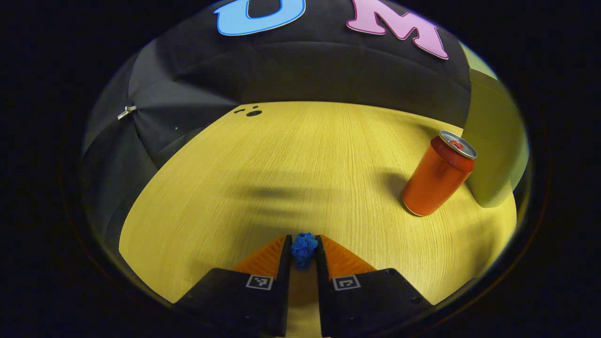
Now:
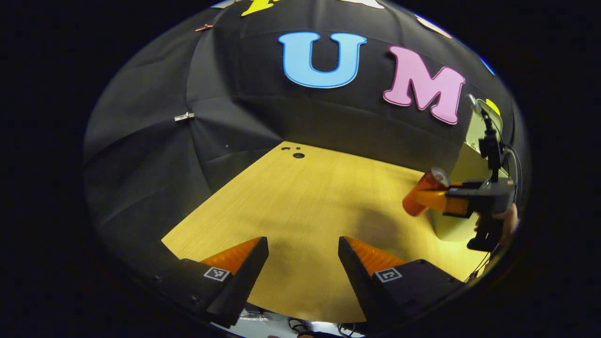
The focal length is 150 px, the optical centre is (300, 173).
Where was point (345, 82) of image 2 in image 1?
[294, 18]
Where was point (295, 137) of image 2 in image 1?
[250, 96]
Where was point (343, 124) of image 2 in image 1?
[304, 65]
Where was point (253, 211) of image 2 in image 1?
[177, 201]
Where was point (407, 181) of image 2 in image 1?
[410, 124]
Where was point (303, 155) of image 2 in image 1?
[260, 111]
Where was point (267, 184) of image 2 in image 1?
[204, 158]
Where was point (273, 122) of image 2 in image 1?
[219, 87]
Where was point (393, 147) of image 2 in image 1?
[380, 85]
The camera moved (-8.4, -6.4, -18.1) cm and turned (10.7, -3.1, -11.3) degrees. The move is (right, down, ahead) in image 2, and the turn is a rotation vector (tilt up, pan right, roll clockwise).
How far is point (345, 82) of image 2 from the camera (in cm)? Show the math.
In image 1: (294, 18)
Lens distortion: too large to triangulate
Depth ≈ 44.9 cm
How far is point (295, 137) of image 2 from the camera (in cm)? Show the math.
In image 1: (250, 96)
Lens distortion: too large to triangulate
Depth ≈ 74.2 cm
